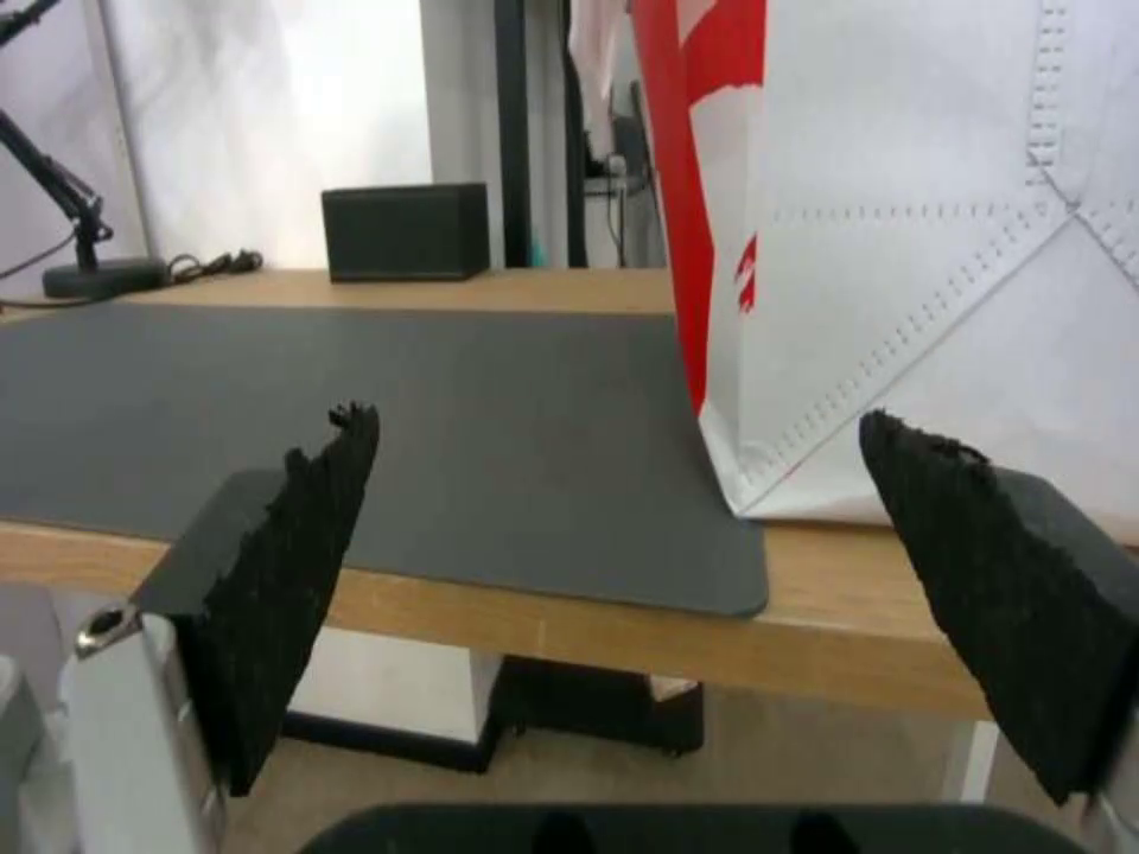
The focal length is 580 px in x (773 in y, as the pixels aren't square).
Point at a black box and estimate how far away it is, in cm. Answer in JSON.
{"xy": [386, 233], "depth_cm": 78.2}
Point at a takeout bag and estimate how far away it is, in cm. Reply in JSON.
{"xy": [899, 179], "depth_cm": 20.7}
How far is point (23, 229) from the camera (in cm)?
100.6
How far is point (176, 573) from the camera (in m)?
0.080
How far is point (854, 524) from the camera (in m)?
0.248
